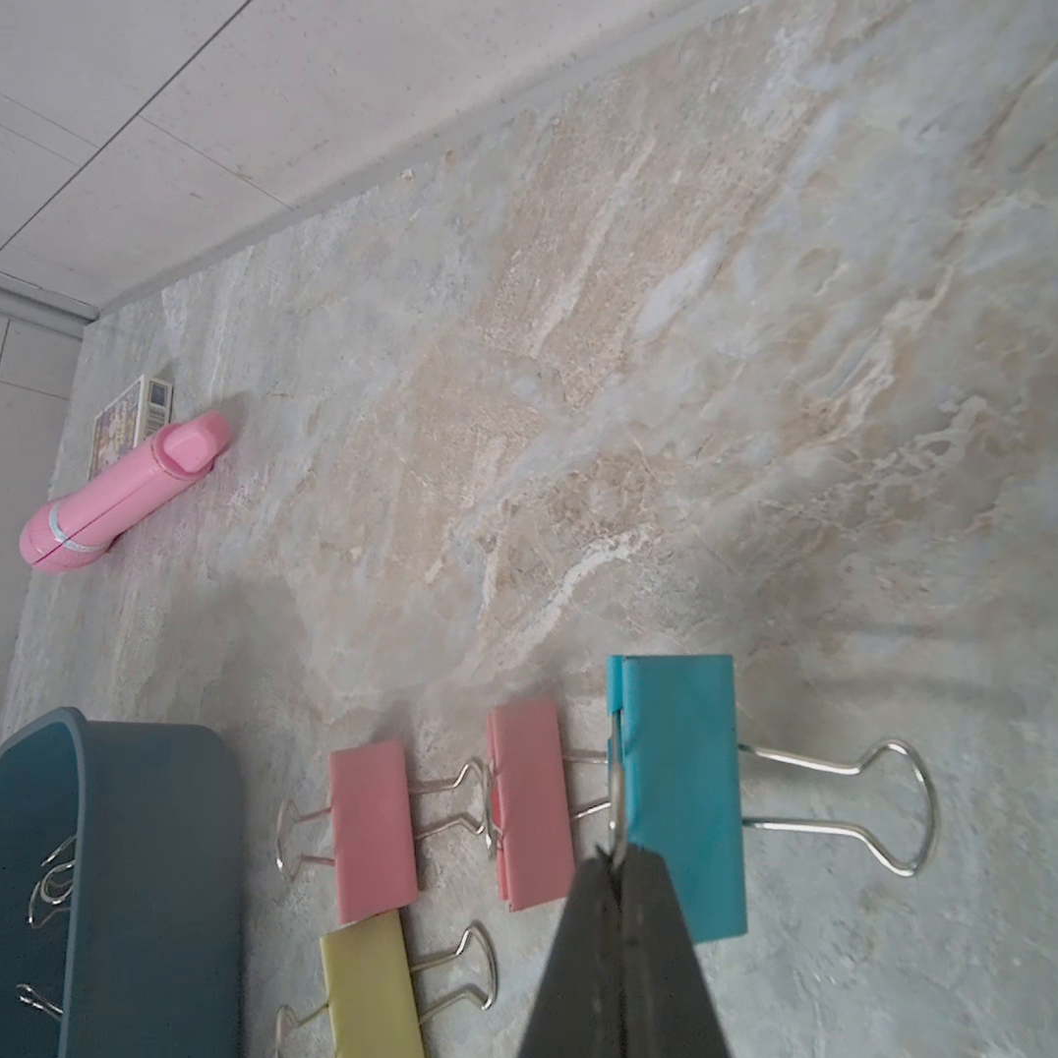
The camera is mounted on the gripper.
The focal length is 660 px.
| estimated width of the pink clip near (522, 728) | 0.8 inches |
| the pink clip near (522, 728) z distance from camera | 7.5 inches |
